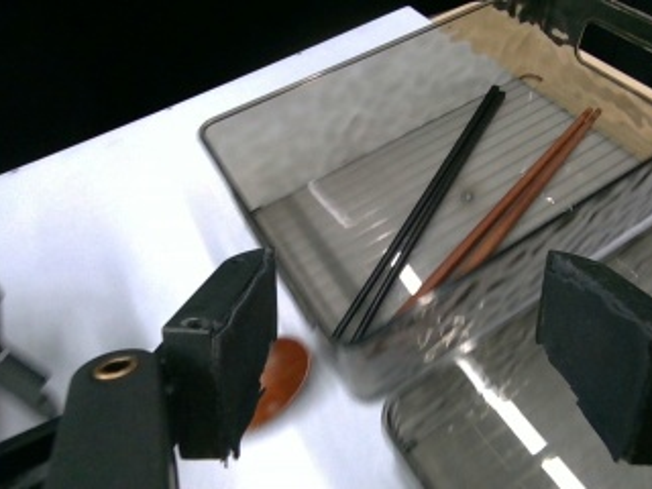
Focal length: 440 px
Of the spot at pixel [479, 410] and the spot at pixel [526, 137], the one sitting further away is the spot at pixel [526, 137].
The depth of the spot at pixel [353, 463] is 20 cm.
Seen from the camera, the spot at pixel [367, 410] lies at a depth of 22 cm.
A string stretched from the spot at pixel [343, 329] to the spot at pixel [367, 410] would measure 5 cm.
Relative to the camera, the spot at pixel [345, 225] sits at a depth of 29 cm.
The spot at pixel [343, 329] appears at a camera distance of 24 cm.
